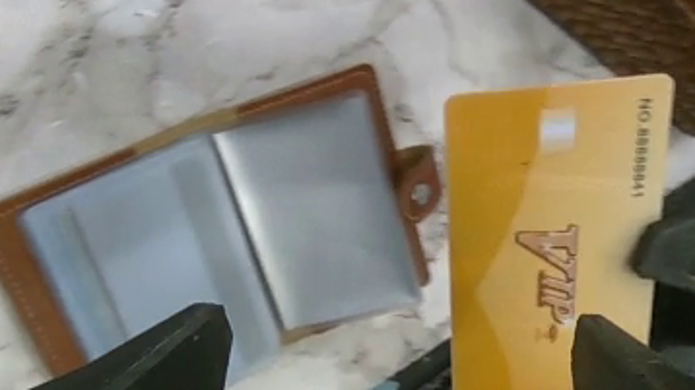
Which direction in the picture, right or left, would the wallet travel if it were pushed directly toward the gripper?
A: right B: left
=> A
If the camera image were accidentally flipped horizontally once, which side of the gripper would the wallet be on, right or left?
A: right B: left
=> A
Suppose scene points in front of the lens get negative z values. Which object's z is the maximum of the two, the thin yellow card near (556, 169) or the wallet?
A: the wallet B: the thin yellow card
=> B
